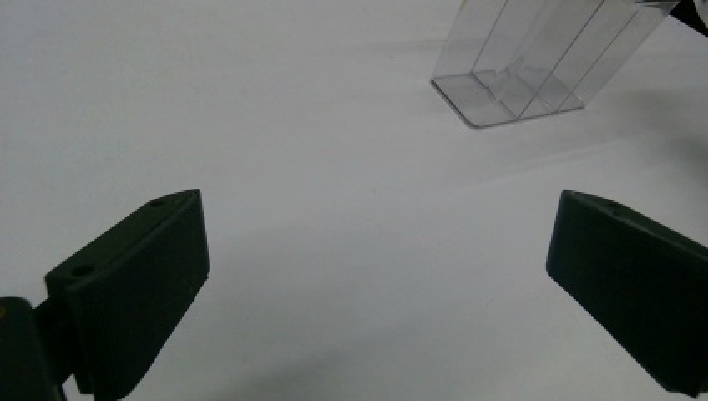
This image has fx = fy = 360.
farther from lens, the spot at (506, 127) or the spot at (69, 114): spot at (506, 127)
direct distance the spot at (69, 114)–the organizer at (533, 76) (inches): 11
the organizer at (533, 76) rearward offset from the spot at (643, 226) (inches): 6
